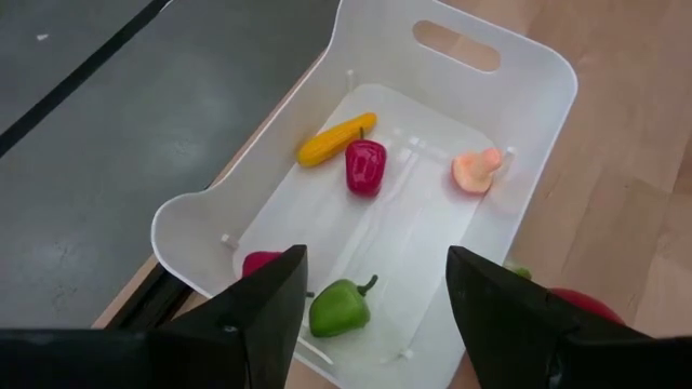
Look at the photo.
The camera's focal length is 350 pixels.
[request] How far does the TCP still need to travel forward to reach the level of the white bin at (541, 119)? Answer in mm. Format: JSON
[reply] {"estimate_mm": 105}
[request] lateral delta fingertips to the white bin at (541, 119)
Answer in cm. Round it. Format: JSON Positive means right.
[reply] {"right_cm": 10}
